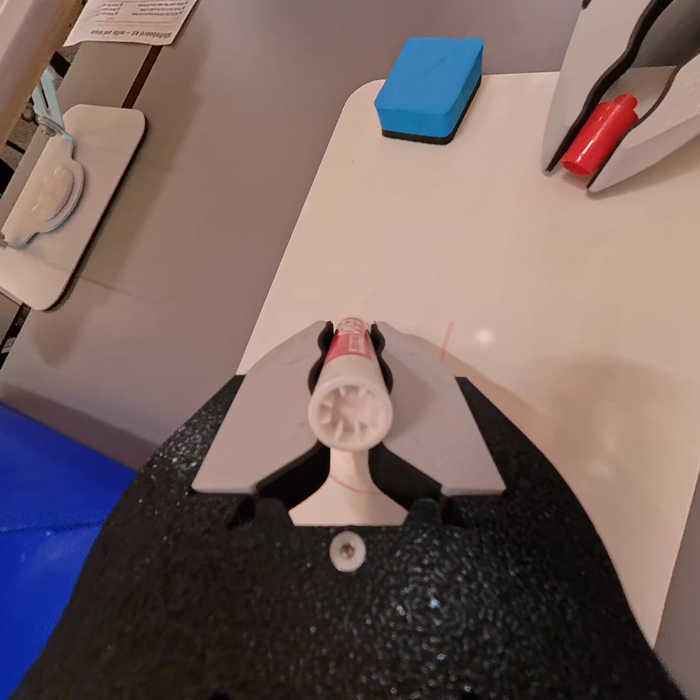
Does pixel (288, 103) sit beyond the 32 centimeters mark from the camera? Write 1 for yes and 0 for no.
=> 0
